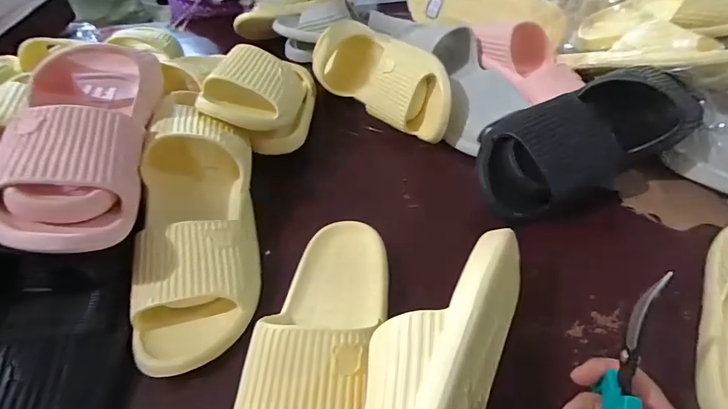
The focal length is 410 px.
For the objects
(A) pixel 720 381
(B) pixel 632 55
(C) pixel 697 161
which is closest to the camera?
(A) pixel 720 381

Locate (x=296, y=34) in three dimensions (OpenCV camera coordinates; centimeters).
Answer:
(-10.6, -27.2, 65.6)

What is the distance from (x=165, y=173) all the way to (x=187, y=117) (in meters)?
0.063

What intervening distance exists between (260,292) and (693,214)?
17.90 inches

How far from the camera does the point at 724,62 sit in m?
0.443

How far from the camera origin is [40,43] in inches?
23.14

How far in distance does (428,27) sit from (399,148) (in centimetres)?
27.9

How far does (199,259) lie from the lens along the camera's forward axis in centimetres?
37.6

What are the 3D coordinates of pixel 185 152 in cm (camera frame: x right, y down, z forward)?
(-17.8, -5.2, 42.4)

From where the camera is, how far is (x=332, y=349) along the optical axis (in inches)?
11.60

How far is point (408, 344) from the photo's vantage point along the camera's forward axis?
26.0 centimetres

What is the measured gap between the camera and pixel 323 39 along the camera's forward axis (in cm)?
63.1

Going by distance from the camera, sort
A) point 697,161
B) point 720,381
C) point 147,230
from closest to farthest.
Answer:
point 720,381, point 147,230, point 697,161

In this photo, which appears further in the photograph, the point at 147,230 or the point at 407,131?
the point at 407,131

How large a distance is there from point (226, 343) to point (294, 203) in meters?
0.180

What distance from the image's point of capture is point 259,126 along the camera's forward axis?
0.467m

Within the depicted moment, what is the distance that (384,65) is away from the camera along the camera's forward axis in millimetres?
536

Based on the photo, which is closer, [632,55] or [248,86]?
[248,86]

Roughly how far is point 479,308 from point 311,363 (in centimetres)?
12.0

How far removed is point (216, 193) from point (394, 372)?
29.6 centimetres

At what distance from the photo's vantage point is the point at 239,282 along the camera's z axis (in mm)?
379

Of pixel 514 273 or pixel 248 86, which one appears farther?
pixel 248 86

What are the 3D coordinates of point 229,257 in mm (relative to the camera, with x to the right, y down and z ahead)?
(-120, 47, 382)
